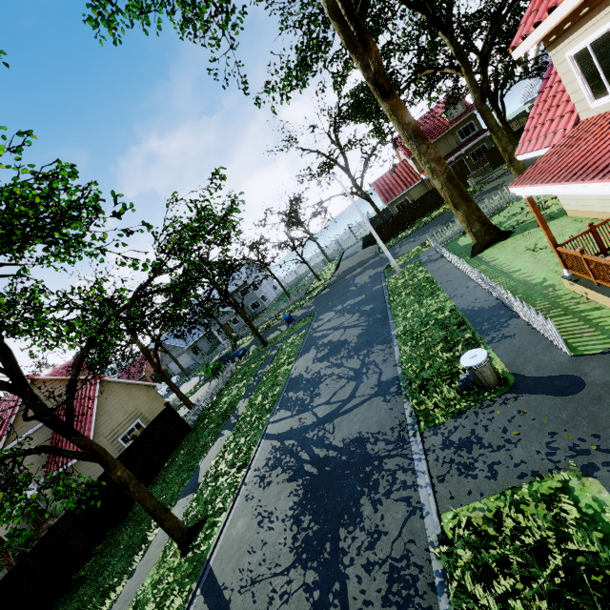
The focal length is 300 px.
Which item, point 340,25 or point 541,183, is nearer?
point 541,183

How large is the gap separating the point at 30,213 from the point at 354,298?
19.4 meters

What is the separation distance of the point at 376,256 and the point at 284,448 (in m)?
25.2

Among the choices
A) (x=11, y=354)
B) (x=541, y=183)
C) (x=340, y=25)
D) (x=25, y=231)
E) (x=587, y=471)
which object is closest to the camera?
(x=587, y=471)

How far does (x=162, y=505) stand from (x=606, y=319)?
13759 millimetres

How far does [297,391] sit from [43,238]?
11.7m

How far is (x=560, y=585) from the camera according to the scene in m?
4.12

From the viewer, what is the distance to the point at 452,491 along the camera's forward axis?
619 centimetres

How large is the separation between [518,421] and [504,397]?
80 cm

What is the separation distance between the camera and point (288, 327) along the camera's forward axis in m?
30.7

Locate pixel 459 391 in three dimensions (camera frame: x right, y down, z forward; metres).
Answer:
(4.05, 2.25, 7.97)

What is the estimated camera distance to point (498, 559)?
15.8 feet

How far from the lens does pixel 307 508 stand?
8.29 metres

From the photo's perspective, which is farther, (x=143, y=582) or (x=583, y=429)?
(x=143, y=582)

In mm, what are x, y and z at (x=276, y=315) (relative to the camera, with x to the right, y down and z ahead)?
(-3875, 1379, 42031)

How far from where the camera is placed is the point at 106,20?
1434 centimetres

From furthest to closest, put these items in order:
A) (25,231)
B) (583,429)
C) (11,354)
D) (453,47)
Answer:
(453,47)
(11,354)
(25,231)
(583,429)

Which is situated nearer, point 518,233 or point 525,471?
point 525,471

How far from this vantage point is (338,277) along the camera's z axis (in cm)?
3675

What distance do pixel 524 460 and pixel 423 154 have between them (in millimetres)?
14093

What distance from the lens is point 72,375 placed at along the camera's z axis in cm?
888

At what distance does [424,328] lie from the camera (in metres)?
12.4

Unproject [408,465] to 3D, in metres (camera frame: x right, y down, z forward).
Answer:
(2.53, 3.92, 7.45)
